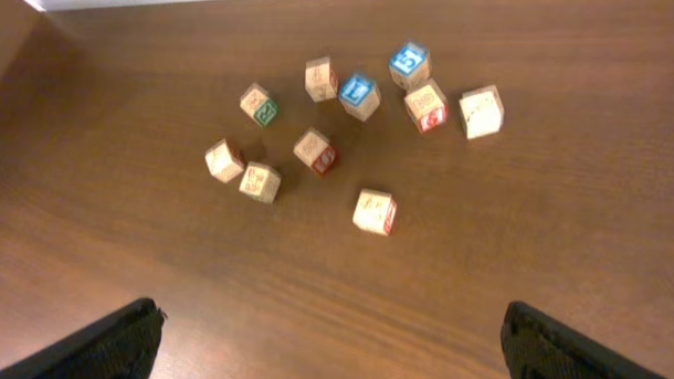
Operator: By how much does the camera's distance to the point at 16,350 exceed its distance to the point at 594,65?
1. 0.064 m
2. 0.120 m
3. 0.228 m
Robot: 2
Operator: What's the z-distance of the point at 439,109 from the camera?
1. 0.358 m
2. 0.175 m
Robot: 1
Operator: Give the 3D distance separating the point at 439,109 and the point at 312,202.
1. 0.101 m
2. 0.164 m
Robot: 2
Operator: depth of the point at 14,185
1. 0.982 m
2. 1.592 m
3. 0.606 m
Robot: 3
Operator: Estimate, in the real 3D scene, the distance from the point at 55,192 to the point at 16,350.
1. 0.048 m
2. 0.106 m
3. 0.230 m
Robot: 3
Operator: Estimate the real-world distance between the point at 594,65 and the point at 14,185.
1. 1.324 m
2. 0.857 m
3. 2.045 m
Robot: 2
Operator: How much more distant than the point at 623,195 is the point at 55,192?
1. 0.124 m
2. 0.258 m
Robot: 2
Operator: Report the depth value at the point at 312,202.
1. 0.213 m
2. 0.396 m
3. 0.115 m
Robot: 2
